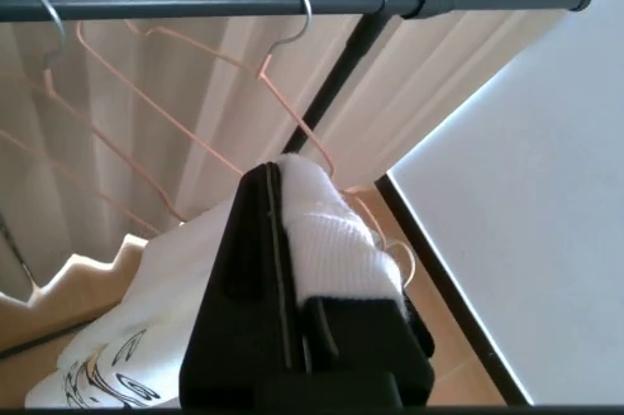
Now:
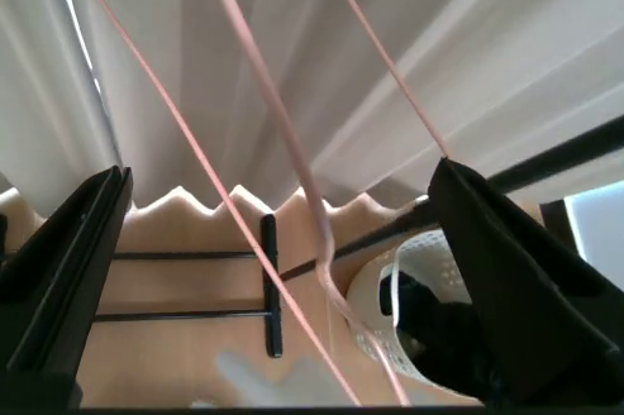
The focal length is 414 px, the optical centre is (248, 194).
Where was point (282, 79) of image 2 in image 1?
[132, 138]
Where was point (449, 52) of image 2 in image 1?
[245, 87]
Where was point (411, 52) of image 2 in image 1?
[215, 96]
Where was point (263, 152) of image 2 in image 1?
[139, 200]
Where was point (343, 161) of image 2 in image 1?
[207, 187]
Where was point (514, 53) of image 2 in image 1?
[286, 78]
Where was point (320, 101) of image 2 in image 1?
[167, 147]
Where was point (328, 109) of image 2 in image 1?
[175, 150]
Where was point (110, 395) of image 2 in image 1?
out of view
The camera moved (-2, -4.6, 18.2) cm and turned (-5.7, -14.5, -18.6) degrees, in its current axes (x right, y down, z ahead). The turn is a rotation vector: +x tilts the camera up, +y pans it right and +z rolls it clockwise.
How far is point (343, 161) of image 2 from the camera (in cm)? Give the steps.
Same point in image 1: (207, 187)
Lens distortion: small
With the camera's turn undone = (207, 187) rotated by (5.7, 14.5, 18.6) degrees = (322, 150)
Parallax in x = 322 - 343 = -21 px
Pixels from centre = 322 - 248 = 74 px
Depth = (focal length * move right - pixels from centre * move ahead) / parallax = (414 * (-2) - 74 * 18.2) / (-21) = (-828 - 1346.8) / (-21) = -2174.8 / (-21) = 103.6 cm
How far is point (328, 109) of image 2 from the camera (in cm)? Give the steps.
Same point in image 1: (175, 150)
Lens distortion: small
With the camera's turn undone = (175, 150) rotated by (5.7, 14.5, 18.6) degrees = (303, 104)
Parallax in x = 303 - 328 = -25 px
Pixels from centre = 303 - 248 = 55 px
Depth = (focal length * move right - pixels from centre * move ahead) / parallax = (414 * (-2) - 55 * 18.2) / (-25) = (-828 - 1001) / (-25) = -1829 / (-25) = 73.2 cm
